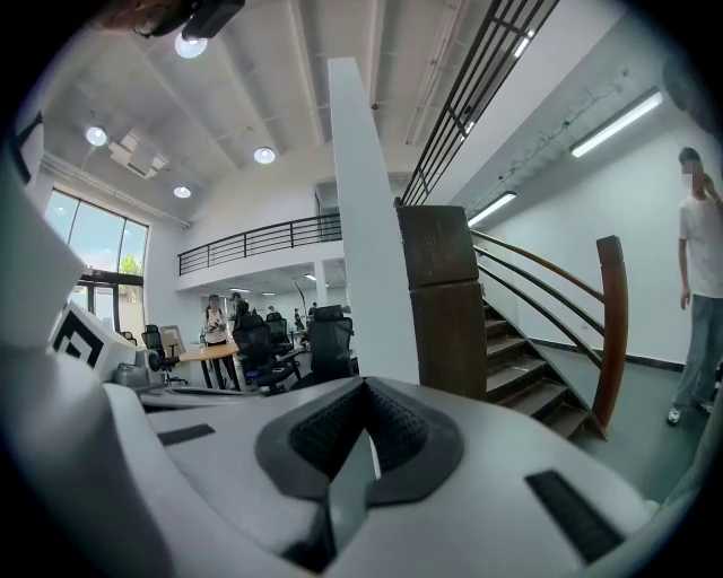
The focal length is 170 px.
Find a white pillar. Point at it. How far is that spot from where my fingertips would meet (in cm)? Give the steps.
Where the fingertips would meet: at (355, 372), depth ~ 10.7 cm
White pillar: at (377, 286), depth ~ 26.3 cm
Forward = object depth - fingertip depth = 26.3 - 10.7 = 15.6 cm
Right of the fingertips ~ 2.5 cm
Down from the fingertips ~ -6.2 cm
Straight-line distance = sqrt(forward**2 + right**2 + down**2) = sqrt(15.6**2 + 2.5**2 + (-6.2)**2) = 17.0 cm
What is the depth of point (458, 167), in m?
1.76
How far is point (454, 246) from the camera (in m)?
0.27
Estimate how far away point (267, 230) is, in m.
4.28
